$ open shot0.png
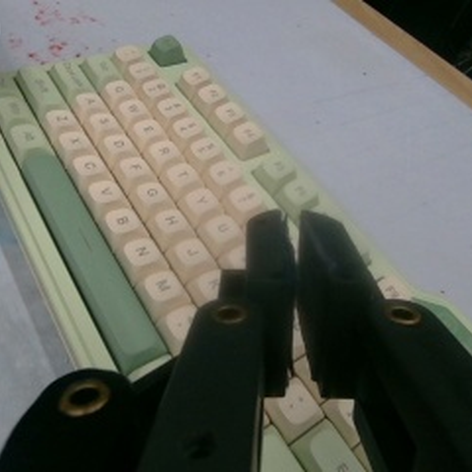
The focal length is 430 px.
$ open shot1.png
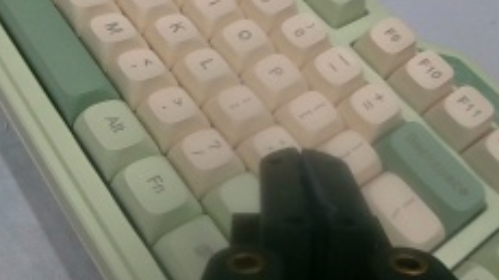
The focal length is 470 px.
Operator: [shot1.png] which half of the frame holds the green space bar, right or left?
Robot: left
